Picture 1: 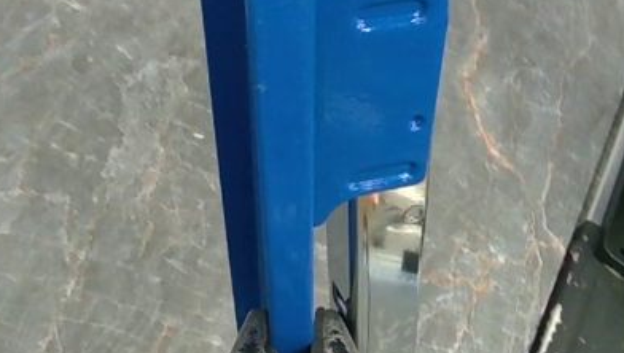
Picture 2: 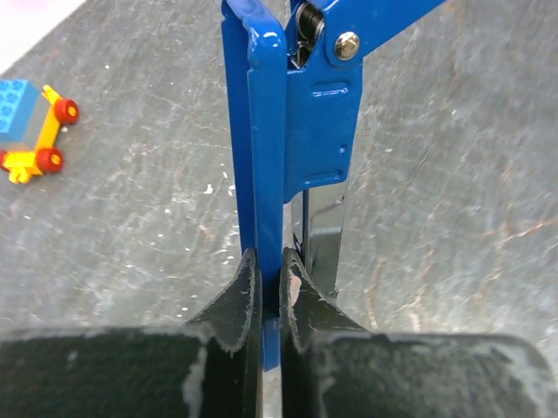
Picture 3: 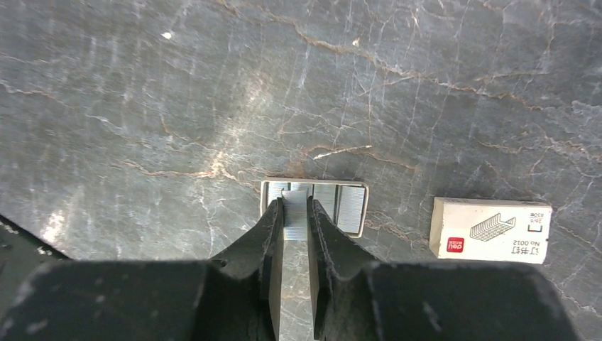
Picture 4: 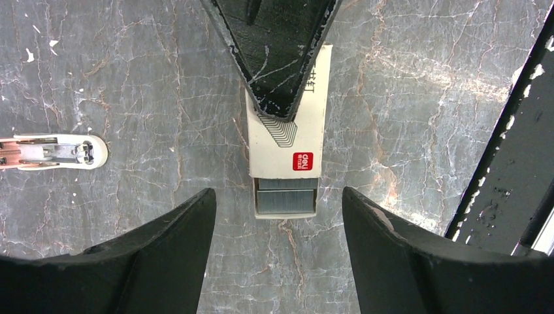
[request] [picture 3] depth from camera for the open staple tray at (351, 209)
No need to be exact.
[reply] 17 cm
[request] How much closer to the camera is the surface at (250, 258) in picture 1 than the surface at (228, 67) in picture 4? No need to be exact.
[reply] 8 cm
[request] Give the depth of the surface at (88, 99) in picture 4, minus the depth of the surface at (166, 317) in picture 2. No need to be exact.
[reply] -11 cm
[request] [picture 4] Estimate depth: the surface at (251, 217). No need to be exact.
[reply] 22 cm
